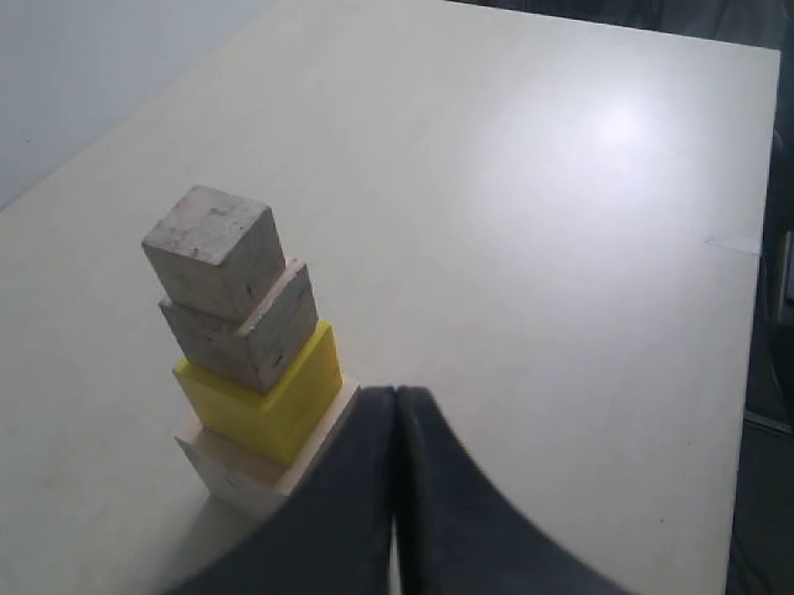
Query: What would you say the width of the small greyish-beige cube at pixel x=216, y=257 is (m)? A rough figure will do. Format: JSON
Result: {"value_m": 0.05}
Query: Which is the far one, the yellow cube at pixel x=271, y=424 or the small greyish-beige cube at pixel x=216, y=257? Format: JSON
Result: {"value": "yellow cube"}
Query: How far is the yellow cube at pixel x=271, y=424 to the small greyish-beige cube at pixel x=216, y=257 (m)? A rough figure will do. Format: JSON
Result: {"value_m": 0.10}
